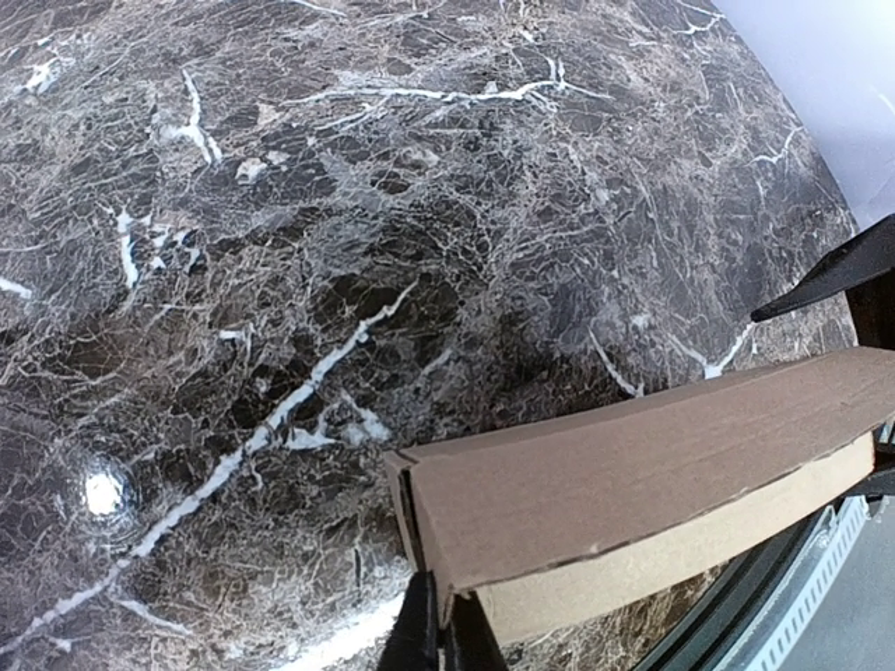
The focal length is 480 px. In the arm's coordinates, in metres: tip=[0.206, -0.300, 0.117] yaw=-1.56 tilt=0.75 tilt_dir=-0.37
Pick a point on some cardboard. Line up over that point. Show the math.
Cardboard: pixel (567, 517)
Spot straight below the gripper: (447, 592)
Gap right in the image ≈ 0.024 m
Gap up in the image ≈ 0.015 m
Image right, in the arm's axes = (cos(yaw), sin(yaw)) = (cos(-1.56), sin(-1.56)) = (0.011, -1.000)
Image up, in the arm's axes = (-sin(yaw), cos(yaw)) = (1.000, 0.011)
Move = gap right × image right + gap up × image up = 0.024 × (0.011, -1.000) + 0.015 × (1.000, 0.011) = (0.015, -0.024) m
New position = tip + move = (0.206, -0.300) + (0.015, -0.024) = (0.221, -0.324) m
Length of the move = √(0.015² + (-0.024)²) = 0.028 m
Lined up to begin with (within 0.02 m)? 0.028 ≥ 0.02, so no
